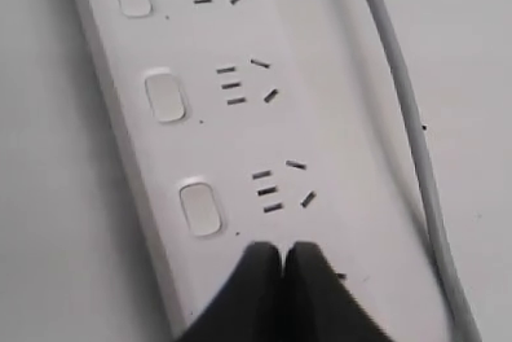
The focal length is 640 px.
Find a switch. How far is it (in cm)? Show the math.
Position in the image: (199, 202)
Endpoints: (192, 184), (209, 234)
Size in the image = √((209 − 192)² + (234 − 184)²) = 53 px
Real size ≈ 1.8 cm
Depth = focal length × real size ÷ size in the image = 640 × 1.8 ÷ 53 = 21.7 cm
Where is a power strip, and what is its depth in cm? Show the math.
Position in the image: (211, 108)
Endpoints: (105, 96), (286, 43)
Size in the image = √((286 − 105)² + (96 − 43)²) = 189 px
Real size ≈ 7.2 cm
Depth = focal length × real size ÷ size in the image = 640 × 7.2 ÷ 189 = 24.4 cm
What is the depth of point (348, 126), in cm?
27.9
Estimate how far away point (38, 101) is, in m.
0.24
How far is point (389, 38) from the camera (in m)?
0.30
